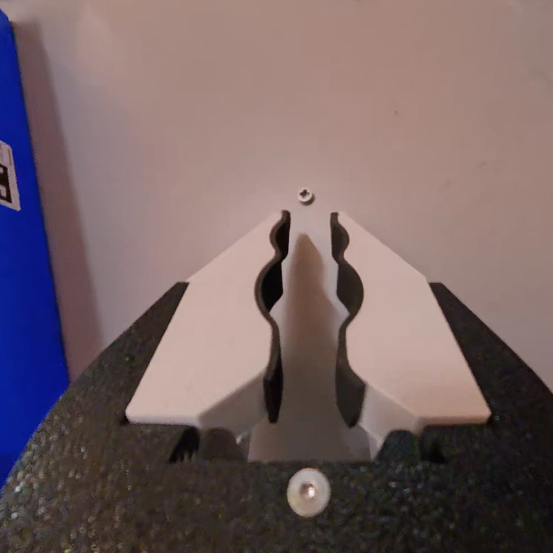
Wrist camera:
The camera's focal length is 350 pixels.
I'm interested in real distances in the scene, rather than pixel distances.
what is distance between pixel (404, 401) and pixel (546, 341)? 4.3 inches.
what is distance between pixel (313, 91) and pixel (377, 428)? 6.7 inches.
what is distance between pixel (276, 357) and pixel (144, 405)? 1.0 inches.
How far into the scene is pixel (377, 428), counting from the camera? 2.8 inches.
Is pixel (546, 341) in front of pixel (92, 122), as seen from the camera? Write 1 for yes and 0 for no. 1
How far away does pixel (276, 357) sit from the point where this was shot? 3.0 inches.
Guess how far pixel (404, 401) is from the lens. 2.6 inches.
